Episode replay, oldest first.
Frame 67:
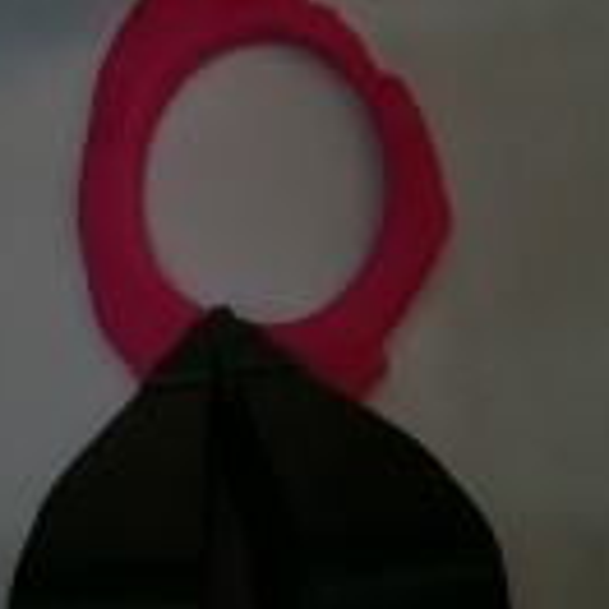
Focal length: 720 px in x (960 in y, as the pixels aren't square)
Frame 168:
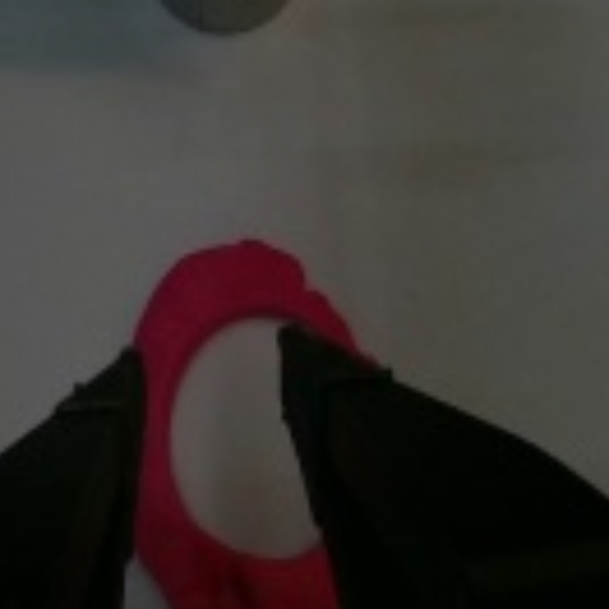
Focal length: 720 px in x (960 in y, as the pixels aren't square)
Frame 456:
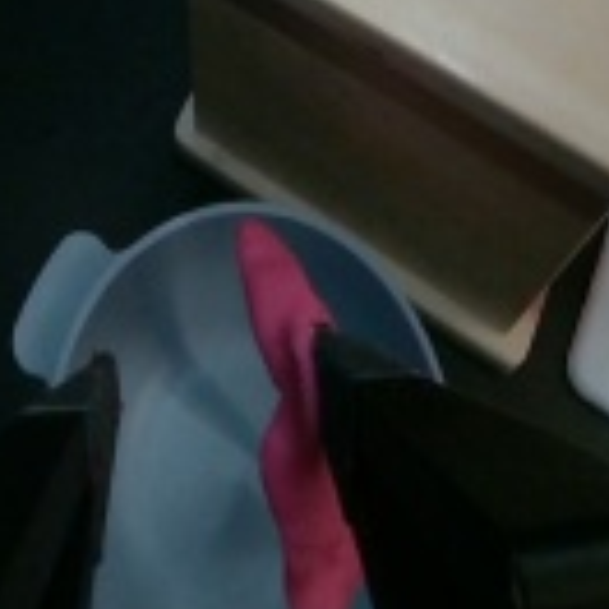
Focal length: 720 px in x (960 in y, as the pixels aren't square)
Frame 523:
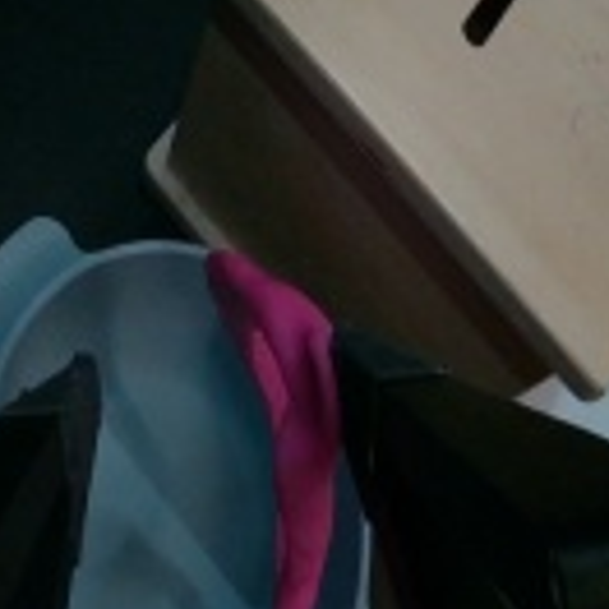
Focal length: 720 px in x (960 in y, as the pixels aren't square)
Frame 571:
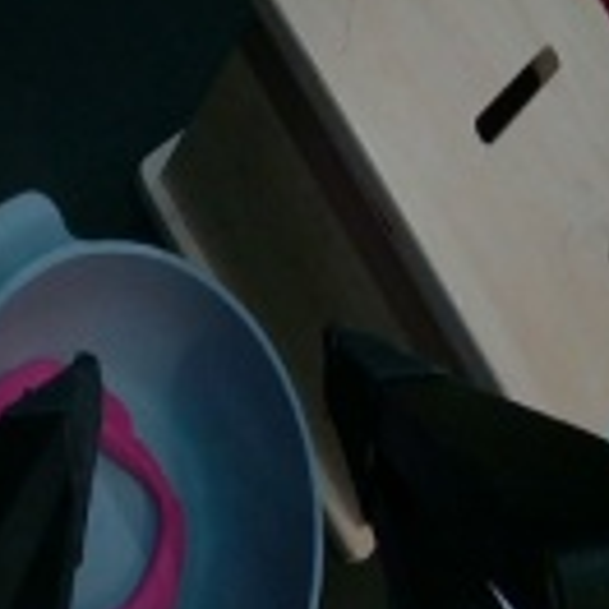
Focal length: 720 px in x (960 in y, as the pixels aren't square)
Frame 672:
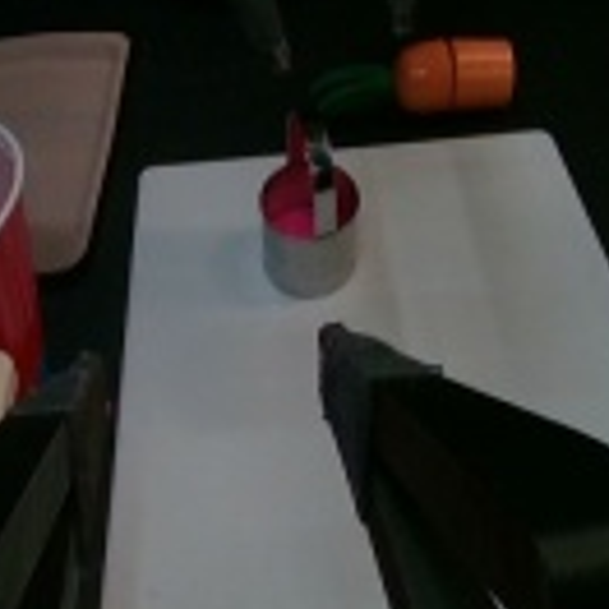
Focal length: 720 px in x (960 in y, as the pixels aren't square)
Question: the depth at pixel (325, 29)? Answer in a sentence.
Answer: Its depth is about 57.2 cm.

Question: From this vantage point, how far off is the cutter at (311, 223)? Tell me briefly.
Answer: 41.0 cm, roughly.

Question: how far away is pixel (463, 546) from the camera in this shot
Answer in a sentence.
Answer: I'd estimate 9.5 cm.

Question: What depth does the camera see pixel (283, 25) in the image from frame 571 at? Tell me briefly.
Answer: Close to 20.4 cm.

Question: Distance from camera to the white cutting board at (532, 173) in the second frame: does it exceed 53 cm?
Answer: nope

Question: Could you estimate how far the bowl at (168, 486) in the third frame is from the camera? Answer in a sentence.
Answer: I'd say 25.2 cm.

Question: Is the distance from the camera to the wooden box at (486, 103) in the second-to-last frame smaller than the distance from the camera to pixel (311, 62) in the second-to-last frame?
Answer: nope

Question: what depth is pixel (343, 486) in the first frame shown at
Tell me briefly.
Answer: 8.8 cm, roughly.

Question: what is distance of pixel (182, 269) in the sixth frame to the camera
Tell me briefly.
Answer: About 42.7 cm from the camera.

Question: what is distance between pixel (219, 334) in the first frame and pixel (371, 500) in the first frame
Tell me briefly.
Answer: About 5.9 cm, straight-line.

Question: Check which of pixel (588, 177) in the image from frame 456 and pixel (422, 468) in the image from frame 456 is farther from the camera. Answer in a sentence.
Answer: The more distant is pixel (588, 177) in the image from frame 456.

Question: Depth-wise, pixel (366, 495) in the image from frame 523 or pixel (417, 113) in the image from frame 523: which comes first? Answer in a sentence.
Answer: Pixel (366, 495) in the image from frame 523 is closer.

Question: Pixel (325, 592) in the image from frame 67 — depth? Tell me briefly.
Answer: Depth: 7.4 cm.

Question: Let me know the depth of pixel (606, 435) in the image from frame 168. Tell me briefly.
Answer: About 23.1 cm from the camera.

